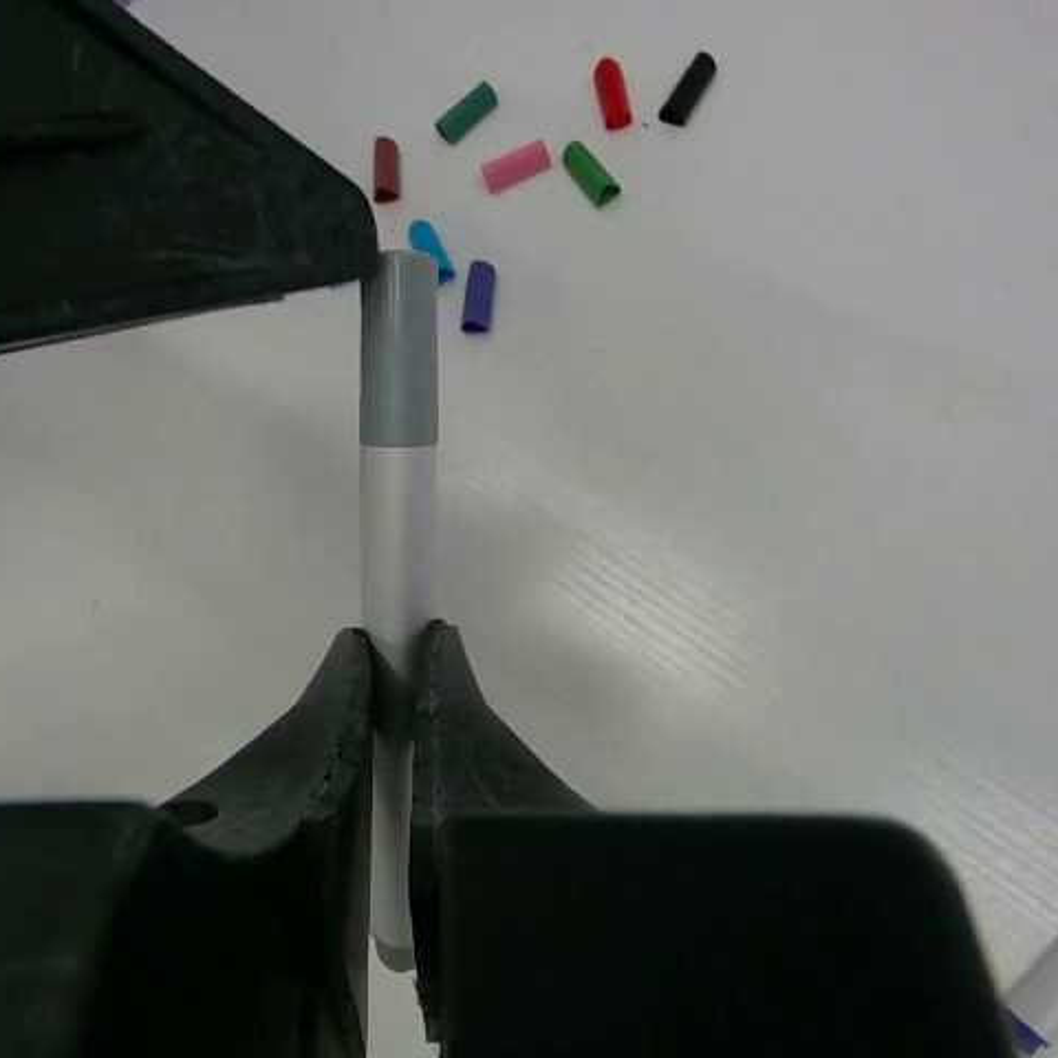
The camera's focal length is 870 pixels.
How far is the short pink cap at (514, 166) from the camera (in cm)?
38.2
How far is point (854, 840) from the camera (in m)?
0.033
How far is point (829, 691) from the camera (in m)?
0.296
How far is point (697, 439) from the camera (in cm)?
33.4
